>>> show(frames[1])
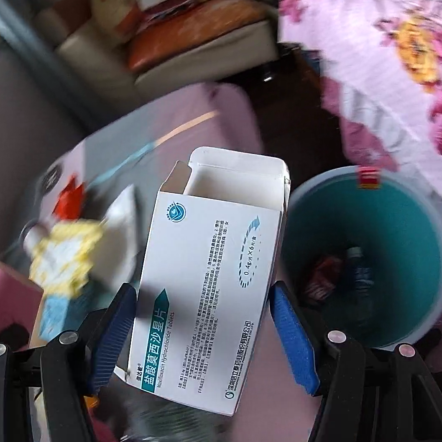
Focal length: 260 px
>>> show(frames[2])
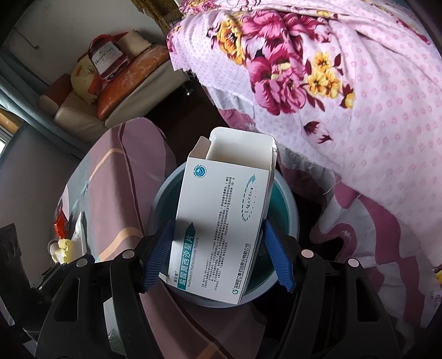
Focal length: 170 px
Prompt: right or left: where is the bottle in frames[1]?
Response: Right.

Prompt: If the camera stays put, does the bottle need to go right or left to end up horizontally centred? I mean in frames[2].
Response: Right.

